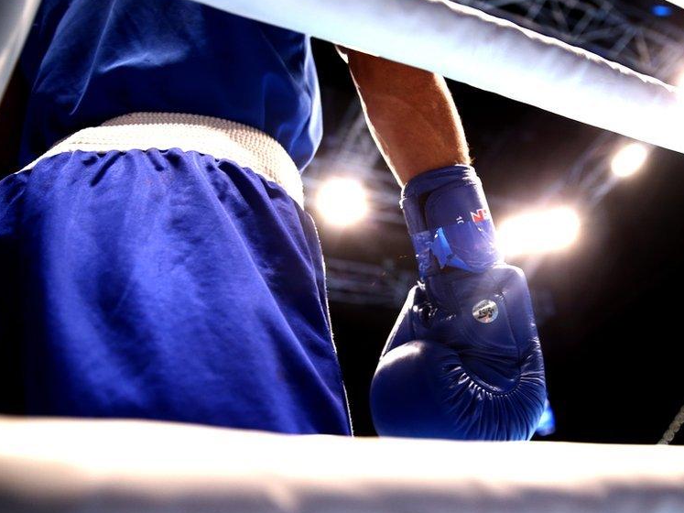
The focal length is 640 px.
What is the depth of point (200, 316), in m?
0.501
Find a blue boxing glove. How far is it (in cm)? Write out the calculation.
Location: (459, 325)
Edges: (451, 166), (464, 438)
Size in the image = √((464 - 451)² + (438 - 166)²) = 272 px
True size ≈ 29.8 cm
Depth = focal length × true size / size in the image = 640 × 29.8 / 272 = 70.1 cm
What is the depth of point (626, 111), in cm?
57.8
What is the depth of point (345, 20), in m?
0.469
